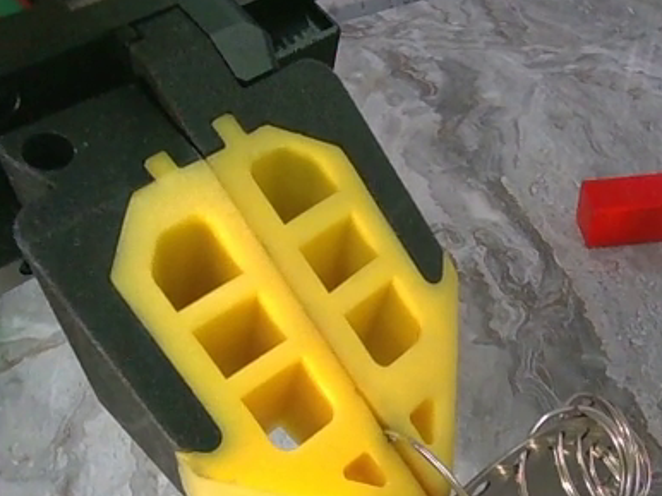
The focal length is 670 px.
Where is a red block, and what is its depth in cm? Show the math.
Location: (626, 208)
Edge pixels: (632, 175), (639, 242)
Size in pixels = √((639 − 632)² + (242 − 175)²) = 67 px
Physical size ≈ 3.9 cm
Depth = focal length × physical size ÷ size in pixels = 670 × 3.9 ÷ 67 = 39.0 cm
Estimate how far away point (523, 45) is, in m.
0.570
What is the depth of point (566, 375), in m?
0.347
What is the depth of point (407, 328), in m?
0.109
